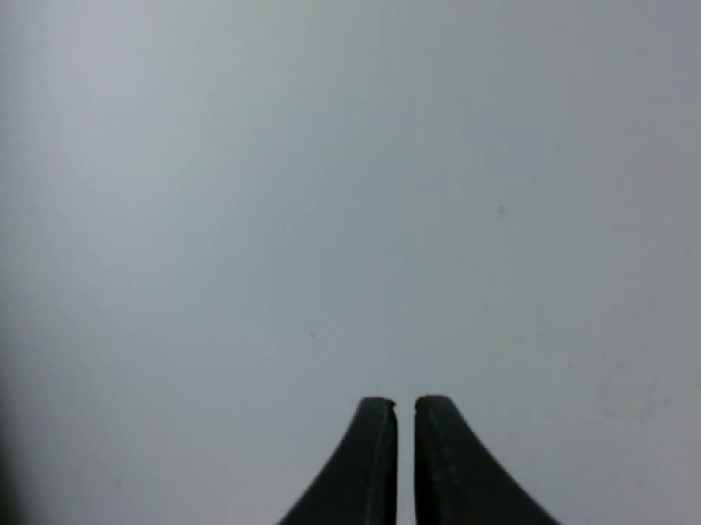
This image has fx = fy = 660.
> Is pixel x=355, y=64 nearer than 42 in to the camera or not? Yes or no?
yes
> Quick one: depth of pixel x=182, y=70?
In camera coordinates, pixel x=182, y=70 has a depth of 32.1 in.
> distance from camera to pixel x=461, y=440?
From the lens, pixel x=461, y=440 is about 3.9 in away.
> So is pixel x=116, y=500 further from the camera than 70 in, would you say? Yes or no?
no
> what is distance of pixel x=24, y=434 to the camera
Pixel x=24, y=434 has a depth from the camera of 43.0 in.
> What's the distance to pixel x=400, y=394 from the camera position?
The camera's distance to pixel x=400, y=394 comes out to 27.3 in.
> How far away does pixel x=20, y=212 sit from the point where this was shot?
Looking through the camera, pixel x=20, y=212 is about 40.5 in away.
